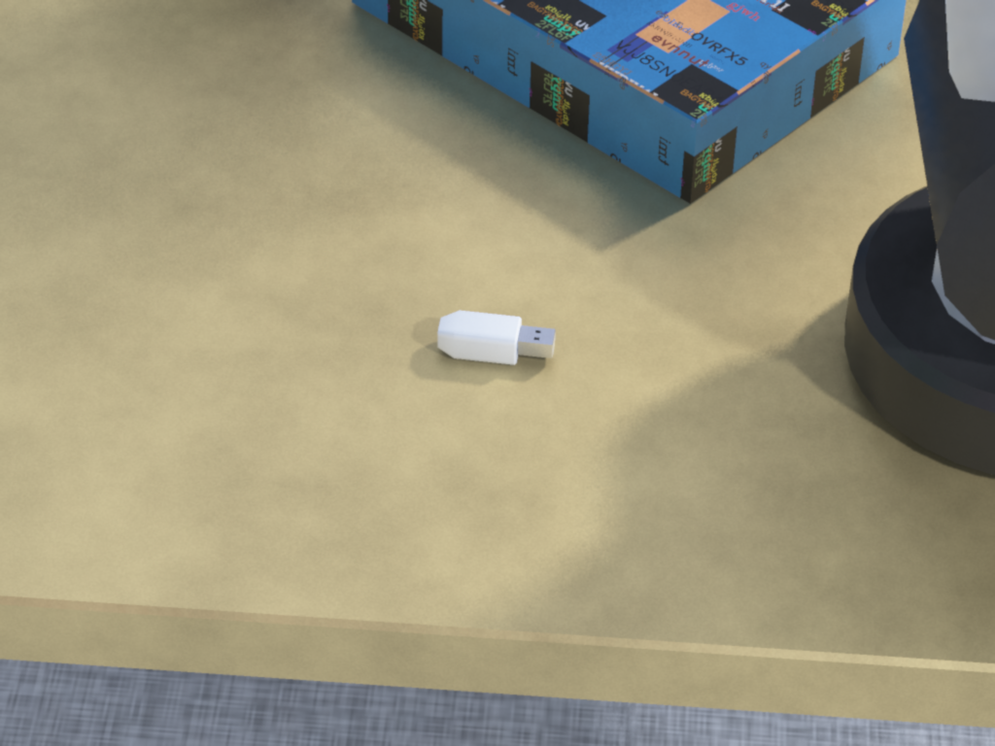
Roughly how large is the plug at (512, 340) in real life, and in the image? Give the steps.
Actual size ≈ 3.9 cm
Opposite edges: (438, 332), (554, 345)
Apparent size = √((554 - 438)² + (345 - 332)²) = 117 px
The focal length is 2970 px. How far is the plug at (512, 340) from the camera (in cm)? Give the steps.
Distance = focal length × actual size / apparent size = 2970 × 3.9 / 117 = 99.0 cm
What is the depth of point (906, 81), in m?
1.12
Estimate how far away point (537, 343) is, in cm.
99.9
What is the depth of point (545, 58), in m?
1.08
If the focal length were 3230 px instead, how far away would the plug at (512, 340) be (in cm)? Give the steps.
Distance = focal length × actual size / apparent size = 3230 × 3.9 / 117 = 107.7 cm
